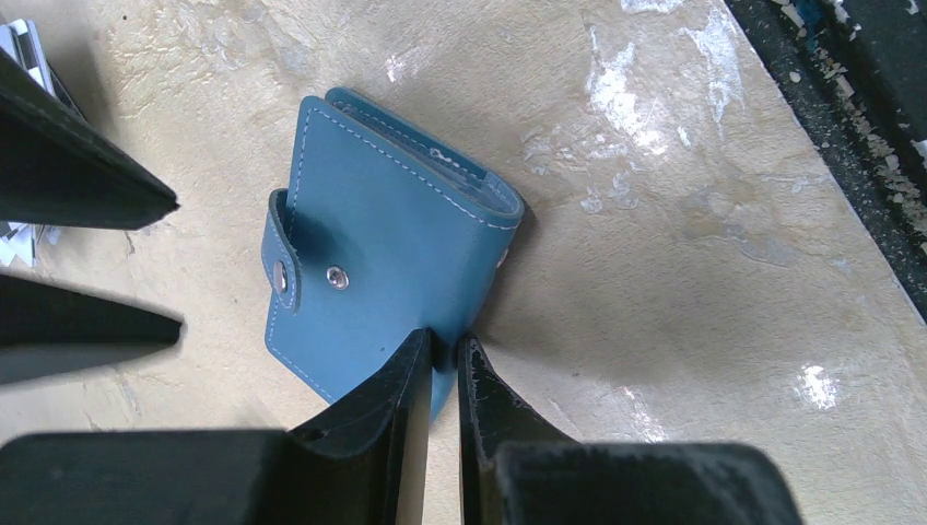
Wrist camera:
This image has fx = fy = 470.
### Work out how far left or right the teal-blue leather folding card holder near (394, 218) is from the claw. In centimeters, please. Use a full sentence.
Relative to the jaws, the side-to-side position of the teal-blue leather folding card holder is 1.4 centimetres left.

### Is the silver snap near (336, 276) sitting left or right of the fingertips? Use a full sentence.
To center on the silver snap near (336, 276), the arm must translate left.

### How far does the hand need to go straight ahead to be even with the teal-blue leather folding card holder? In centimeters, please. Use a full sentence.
To be level with the teal-blue leather folding card holder, the gripper must still advance 1.9 centimetres.

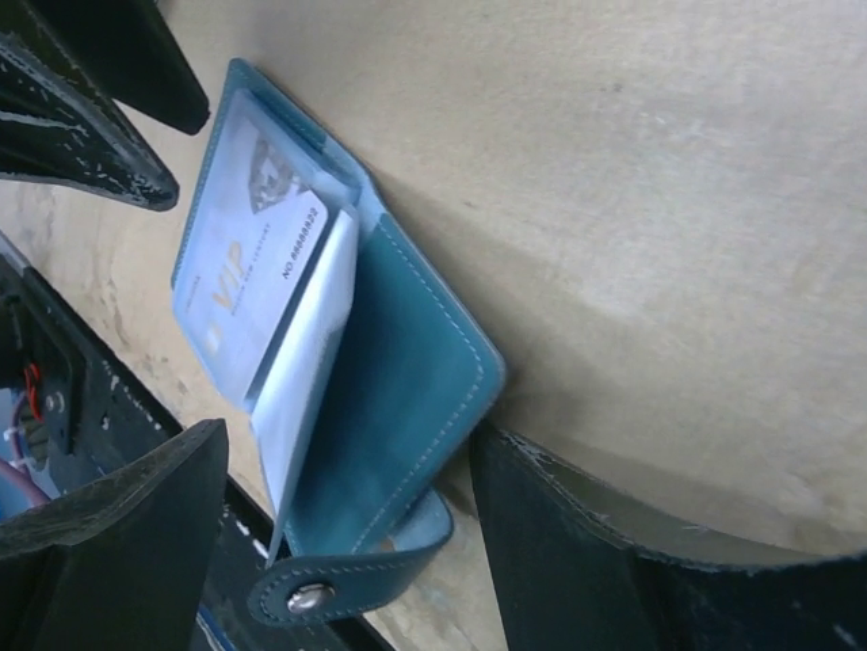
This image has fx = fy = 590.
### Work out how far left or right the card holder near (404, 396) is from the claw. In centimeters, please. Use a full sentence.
Relative to the jaws, the side-to-side position of the card holder near (404, 396) is 1.5 centimetres right.

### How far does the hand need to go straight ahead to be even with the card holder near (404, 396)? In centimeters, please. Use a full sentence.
To be level with the card holder near (404, 396), the gripper must still advance 0.9 centimetres.

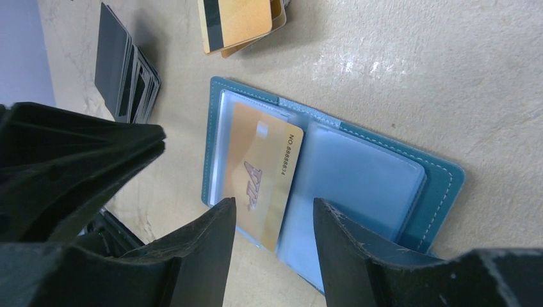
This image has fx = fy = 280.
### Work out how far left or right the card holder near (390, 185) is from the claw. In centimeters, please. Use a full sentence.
Relative to the jaws, the side-to-side position of the card holder near (390, 185) is 5.5 centimetres right.

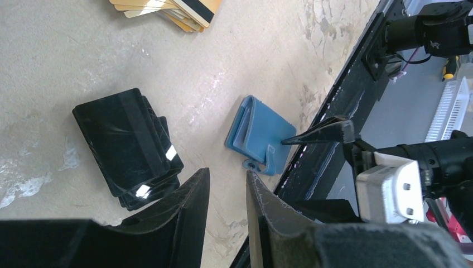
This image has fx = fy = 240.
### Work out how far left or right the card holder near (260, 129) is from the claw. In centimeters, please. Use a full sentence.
Relative to the jaws, the side-to-side position of the card holder near (260, 129) is 3.5 centimetres right.

